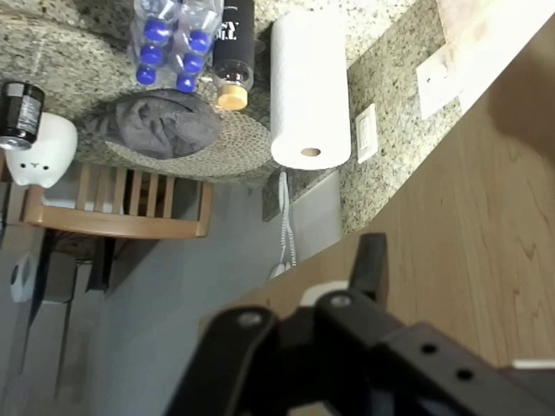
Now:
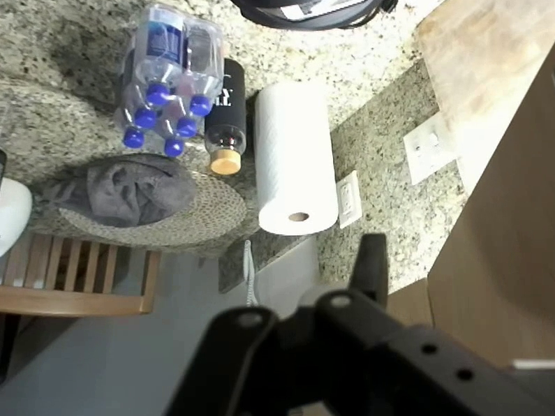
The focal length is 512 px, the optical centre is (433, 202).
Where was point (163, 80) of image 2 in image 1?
[161, 16]
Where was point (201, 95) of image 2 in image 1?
[199, 31]
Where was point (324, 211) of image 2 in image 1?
[334, 147]
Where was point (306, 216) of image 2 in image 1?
[317, 151]
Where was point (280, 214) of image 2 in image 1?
[291, 150]
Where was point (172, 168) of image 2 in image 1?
[192, 103]
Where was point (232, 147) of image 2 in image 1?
[238, 83]
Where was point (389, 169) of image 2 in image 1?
[403, 102]
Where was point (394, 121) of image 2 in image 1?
[409, 50]
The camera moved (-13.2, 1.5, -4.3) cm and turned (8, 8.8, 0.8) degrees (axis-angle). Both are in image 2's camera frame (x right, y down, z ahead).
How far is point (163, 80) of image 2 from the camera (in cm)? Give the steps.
In image 1: (161, 16)
Lens distortion: small
With the camera's turn undone = (161, 16) rotated by (-8, -8.8, -0.8) degrees = (62, 84)
Parallax in x = 62 - 163 = -101 px
Pixels from centre = 62 - 433 = -371 px
Depth = (focal length * move right - pixels from centre * move ahead) / parallax = (512 * (-13.2) - (-371) * (-4.3)) / (-101) = (-6758.4 - 1595.3) / (-101) = -8353.7 / (-101) = 82.7 cm
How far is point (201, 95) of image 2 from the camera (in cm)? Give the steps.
In image 1: (199, 31)
Lens distortion: small
With the camera's turn undone = (199, 31) rotated by (-8, -8.8, -0.8) degrees = (105, 100)
Parallax in x = 105 - 201 = -96 px
Pixels from centre = 105 - 433 = -328 px
Depth = (focal length * move right - pixels from centre * move ahead) / parallax = (512 * (-13.2) - (-328) * (-4.3)) / (-96) = (-6758.4 - 1410.4) / (-96) = -8168.8 / (-96) = 85.1 cm
